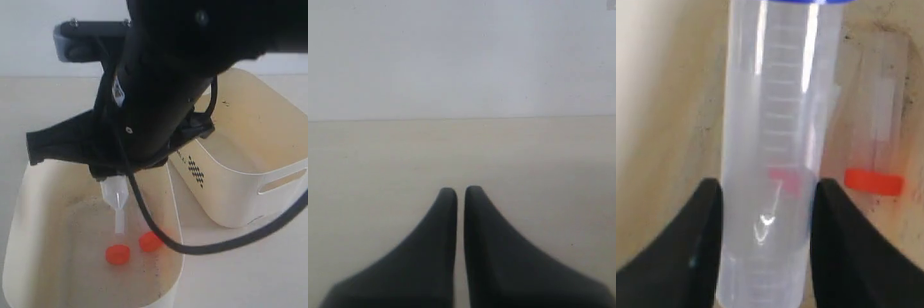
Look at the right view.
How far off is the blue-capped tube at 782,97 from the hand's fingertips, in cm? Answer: About 3.4 centimetres.
